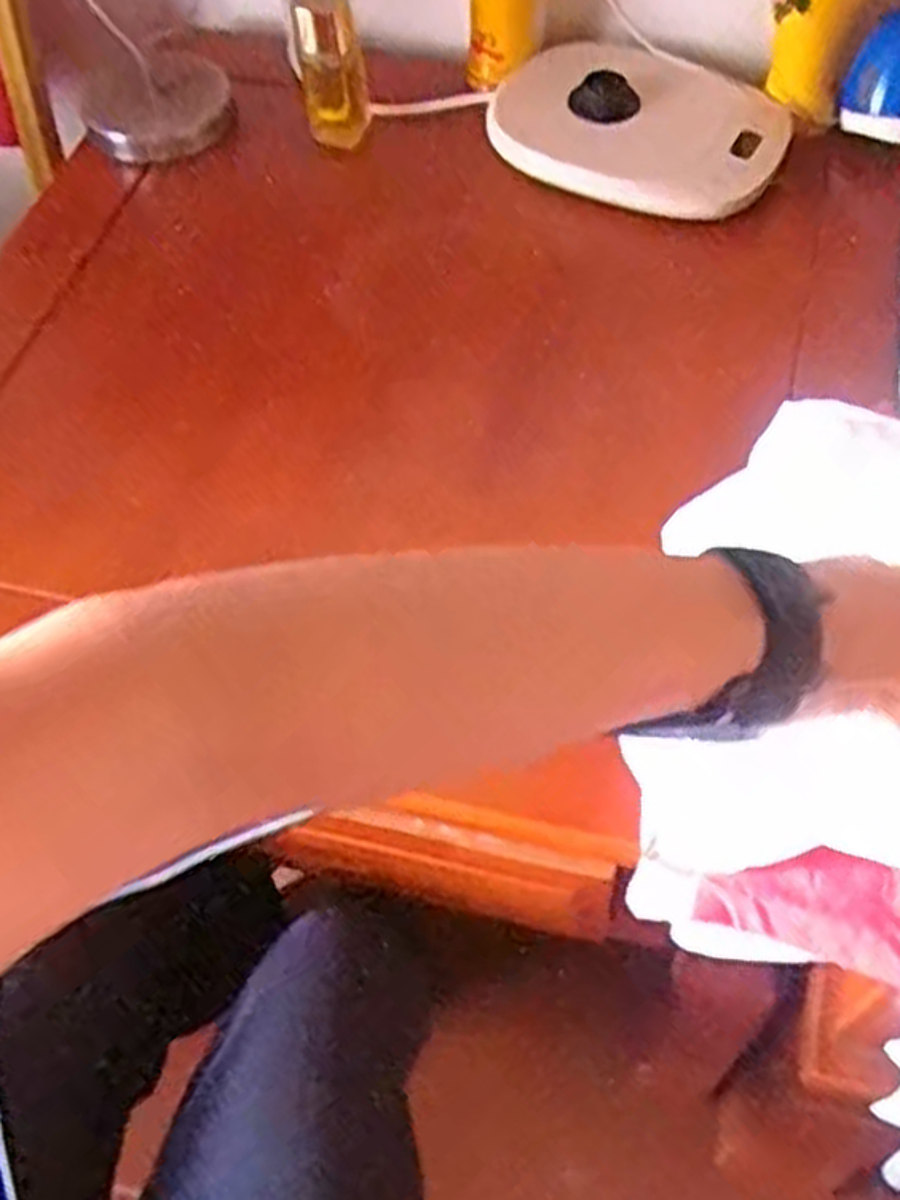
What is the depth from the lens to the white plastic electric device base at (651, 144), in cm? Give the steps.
Edge pixels: (498, 86), (773, 177)
Real span across the line of sight ≈ 22.2 cm
Span in the image = √((773 − 498)² + (177 − 86)²) = 290 px
Focal length ≈ 1130 px
Distance from the camera = focal length × real span / span in the image = 1130 × 22.2 / 290 = 86.5 cm
